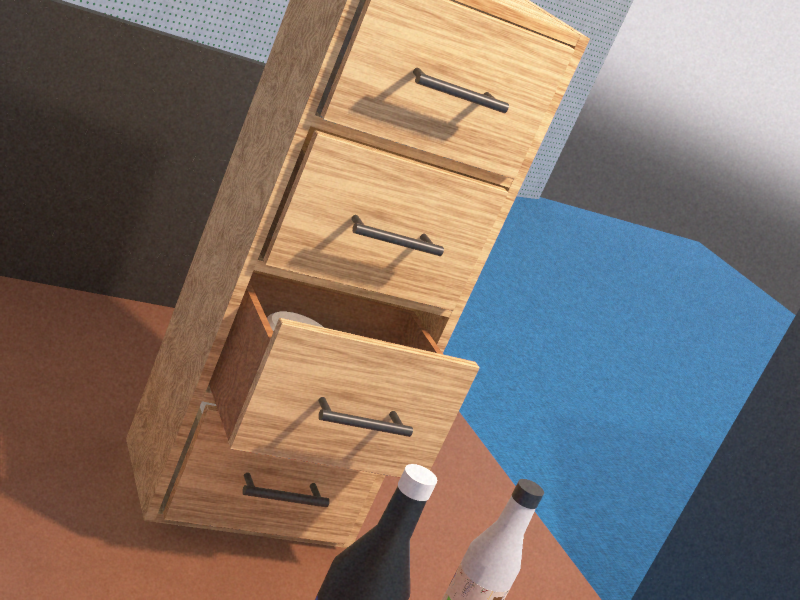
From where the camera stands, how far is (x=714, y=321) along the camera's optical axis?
5728 mm

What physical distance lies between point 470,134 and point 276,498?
452 mm

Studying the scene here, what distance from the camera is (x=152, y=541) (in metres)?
1.303

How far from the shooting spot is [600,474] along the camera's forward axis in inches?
141.87

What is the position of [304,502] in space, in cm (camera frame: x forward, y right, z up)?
(133.1, -10.7, -22.7)

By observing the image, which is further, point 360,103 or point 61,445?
point 61,445

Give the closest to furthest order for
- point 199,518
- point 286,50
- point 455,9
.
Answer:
1. point 455,9
2. point 286,50
3. point 199,518

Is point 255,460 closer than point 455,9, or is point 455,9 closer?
point 455,9

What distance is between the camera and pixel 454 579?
1.293 m

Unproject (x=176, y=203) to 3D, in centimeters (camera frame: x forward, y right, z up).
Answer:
(177.1, -33.3, 14.4)

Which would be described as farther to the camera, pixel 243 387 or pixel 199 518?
pixel 199 518

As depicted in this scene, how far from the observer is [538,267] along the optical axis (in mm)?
5349

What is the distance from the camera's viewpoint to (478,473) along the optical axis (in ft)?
5.790

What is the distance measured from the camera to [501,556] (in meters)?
1.258

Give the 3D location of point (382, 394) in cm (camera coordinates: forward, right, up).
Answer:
(121.8, -1.8, -9.7)

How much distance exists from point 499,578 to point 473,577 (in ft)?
0.092

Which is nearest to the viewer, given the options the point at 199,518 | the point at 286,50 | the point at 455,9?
the point at 455,9

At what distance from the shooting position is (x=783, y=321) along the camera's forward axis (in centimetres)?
628.8

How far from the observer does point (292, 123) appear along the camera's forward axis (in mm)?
1183

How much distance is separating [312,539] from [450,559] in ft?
0.678

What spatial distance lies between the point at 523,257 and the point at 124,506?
13.685 ft

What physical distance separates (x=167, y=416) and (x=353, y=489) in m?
0.232

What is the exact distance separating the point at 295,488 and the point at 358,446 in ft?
0.518
